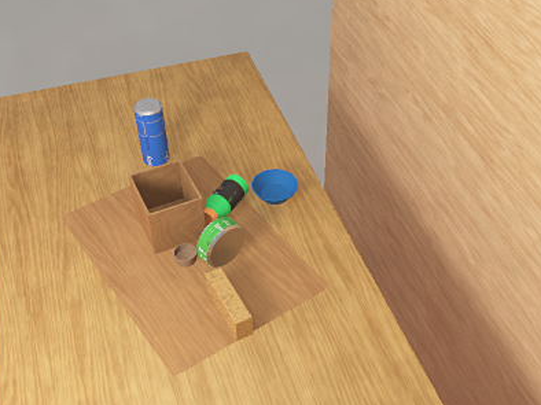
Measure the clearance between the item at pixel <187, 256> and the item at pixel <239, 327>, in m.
0.064 m
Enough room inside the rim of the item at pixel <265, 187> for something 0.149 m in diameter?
Nope
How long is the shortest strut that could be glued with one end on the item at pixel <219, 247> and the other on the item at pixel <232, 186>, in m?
0.043 m
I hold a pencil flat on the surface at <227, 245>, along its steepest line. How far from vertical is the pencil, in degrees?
0°
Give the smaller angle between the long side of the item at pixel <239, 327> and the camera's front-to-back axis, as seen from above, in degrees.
26°
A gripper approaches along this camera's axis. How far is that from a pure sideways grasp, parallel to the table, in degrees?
44°
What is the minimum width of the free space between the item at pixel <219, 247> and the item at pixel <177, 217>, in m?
0.042 m
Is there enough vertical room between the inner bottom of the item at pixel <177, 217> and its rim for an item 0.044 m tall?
Yep
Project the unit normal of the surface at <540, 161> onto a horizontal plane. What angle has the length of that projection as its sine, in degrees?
90°
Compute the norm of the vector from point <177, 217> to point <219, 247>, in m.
0.094 m
